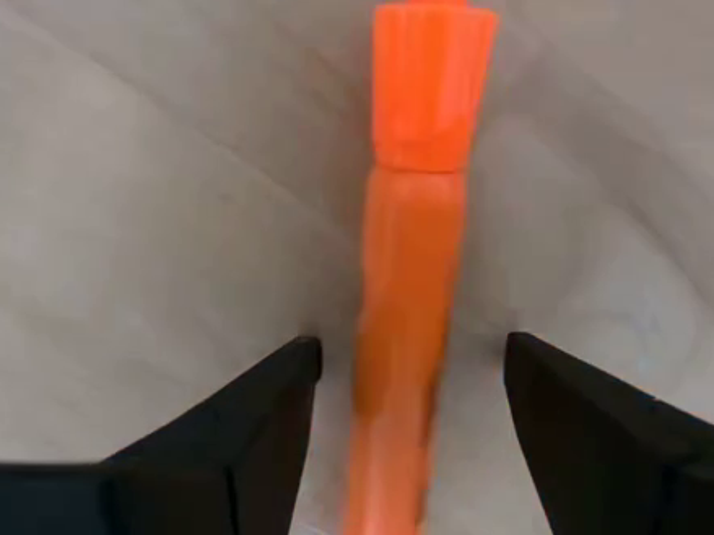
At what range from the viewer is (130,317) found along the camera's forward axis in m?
0.091

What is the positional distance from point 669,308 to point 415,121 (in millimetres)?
59

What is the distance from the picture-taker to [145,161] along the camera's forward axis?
0.267 ft

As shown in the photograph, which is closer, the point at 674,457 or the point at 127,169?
the point at 674,457

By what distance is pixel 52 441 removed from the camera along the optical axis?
99 millimetres

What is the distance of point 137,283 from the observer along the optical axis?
88 mm

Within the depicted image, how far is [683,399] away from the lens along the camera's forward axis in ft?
0.336

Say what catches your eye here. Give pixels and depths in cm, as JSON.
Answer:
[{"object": "orange marker", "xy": [418, 246], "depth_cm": 8.2}]

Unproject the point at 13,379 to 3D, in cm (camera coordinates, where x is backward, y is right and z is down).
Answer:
(-9.4, -6.2, 2.0)

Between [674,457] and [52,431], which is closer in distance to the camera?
[674,457]

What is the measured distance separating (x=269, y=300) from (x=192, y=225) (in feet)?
0.059

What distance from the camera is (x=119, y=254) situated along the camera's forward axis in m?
0.086

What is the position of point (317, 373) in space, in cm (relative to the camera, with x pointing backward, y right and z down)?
(-9.0, -0.7, 1.8)

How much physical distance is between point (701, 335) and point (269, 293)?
0.263ft

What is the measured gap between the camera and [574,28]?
0.079m

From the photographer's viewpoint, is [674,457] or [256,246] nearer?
[674,457]

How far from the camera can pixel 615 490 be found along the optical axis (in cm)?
6.8

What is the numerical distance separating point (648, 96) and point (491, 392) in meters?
0.058
